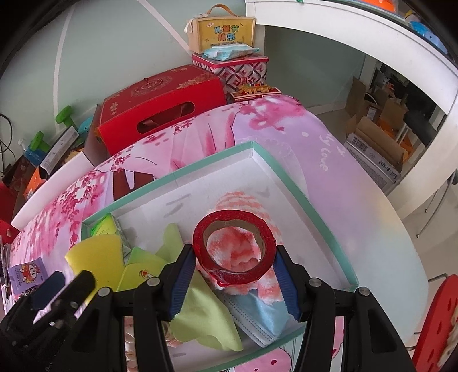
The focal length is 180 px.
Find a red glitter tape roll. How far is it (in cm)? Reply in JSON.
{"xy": [218, 220], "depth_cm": 12.4}
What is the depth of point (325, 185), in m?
0.23
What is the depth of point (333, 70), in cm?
79.1
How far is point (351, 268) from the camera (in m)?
0.14
